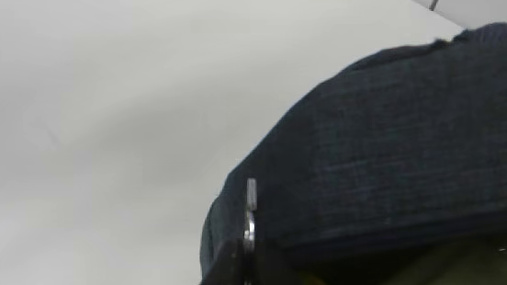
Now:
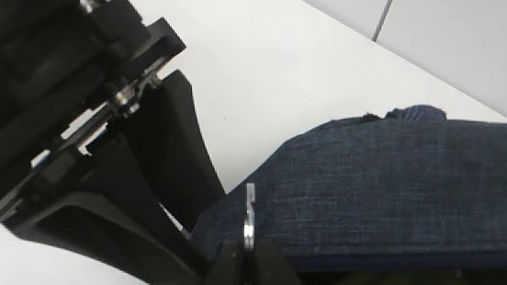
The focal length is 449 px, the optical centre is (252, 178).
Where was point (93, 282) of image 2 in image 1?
[122, 255]
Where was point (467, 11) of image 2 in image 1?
out of view
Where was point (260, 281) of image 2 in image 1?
on the gripper
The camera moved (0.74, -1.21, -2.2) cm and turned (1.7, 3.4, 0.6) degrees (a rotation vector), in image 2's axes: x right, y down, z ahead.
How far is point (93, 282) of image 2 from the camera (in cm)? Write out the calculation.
In image 1: (122, 255)
Lens distortion: small
Without the rotation = (122, 255) rotated by (-1.7, -3.4, -0.6) degrees = (93, 272)
Parallax in y = 272 - 282 = -10 px
Pixels from centre = 272 - 178 = 94 px
Depth = (focal length · move down - pixels from centre · move ahead) / parallax = (449 · (-1.21) - 94 · (-2.2)) / (-10) = (-543.29 - (-206.8)) / (-10) = -336.49 / (-10) = 33.6 cm
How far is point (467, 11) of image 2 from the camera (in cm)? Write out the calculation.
In image 1: out of view, so can't triangulate
Depth by eye ≈ 50.4 cm
